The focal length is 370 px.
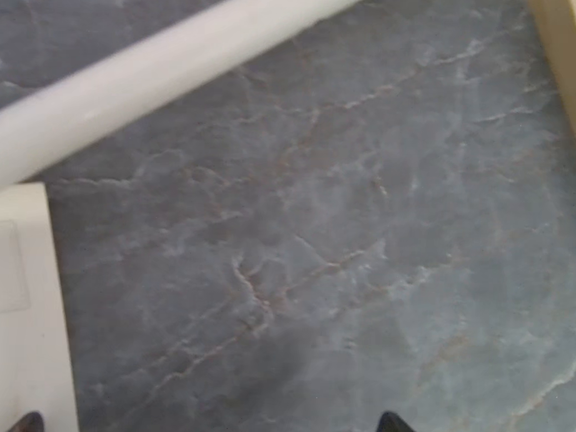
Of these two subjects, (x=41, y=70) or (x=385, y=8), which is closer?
(x=41, y=70)

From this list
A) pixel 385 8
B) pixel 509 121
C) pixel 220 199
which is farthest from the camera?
pixel 509 121

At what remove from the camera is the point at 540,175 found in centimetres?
15.8

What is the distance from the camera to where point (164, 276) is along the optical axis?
0.10 meters

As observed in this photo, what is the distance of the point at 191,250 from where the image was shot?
0.333 ft

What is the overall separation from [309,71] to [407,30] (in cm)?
3.8

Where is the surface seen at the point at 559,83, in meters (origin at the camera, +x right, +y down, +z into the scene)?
(0.094, -0.044, 0.160)

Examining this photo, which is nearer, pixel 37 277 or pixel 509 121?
pixel 37 277

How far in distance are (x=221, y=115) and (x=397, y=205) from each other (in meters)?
0.06

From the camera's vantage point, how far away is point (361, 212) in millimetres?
125

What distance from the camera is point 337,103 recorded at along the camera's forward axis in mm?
121

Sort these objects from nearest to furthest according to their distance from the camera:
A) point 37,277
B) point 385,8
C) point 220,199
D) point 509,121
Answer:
1. point 37,277
2. point 220,199
3. point 385,8
4. point 509,121

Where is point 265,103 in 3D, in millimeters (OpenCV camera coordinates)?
(-7, -31, 111)

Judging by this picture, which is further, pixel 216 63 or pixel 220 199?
pixel 220 199

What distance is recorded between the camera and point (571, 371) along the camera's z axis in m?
0.17

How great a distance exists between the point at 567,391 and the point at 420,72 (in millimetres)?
126

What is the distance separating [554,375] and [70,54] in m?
0.19

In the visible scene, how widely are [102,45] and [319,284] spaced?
0.291ft

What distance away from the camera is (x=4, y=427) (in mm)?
81

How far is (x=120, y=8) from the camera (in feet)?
0.30

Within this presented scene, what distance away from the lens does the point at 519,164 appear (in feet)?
0.50

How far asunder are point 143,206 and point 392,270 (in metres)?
0.08

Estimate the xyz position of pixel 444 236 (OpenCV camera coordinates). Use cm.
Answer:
(5.0, 0.7, 13.9)
